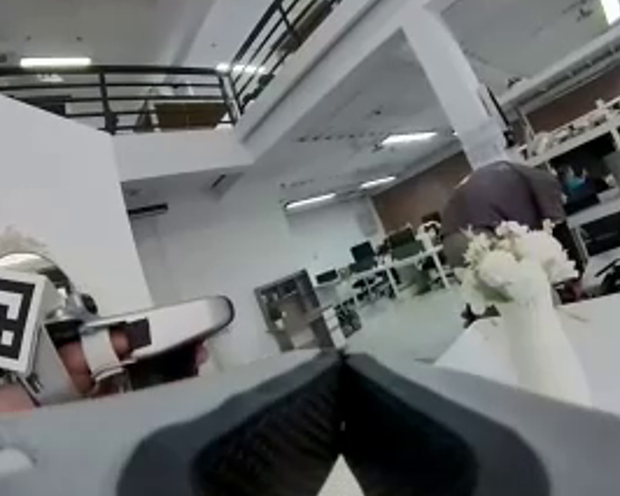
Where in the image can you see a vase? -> (534,345)
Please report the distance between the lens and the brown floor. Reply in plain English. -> I don't see any brown floor in this image.
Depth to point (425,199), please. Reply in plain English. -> Depth: 5.53 metres.
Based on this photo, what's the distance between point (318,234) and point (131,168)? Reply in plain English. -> roughly 3.15 metres
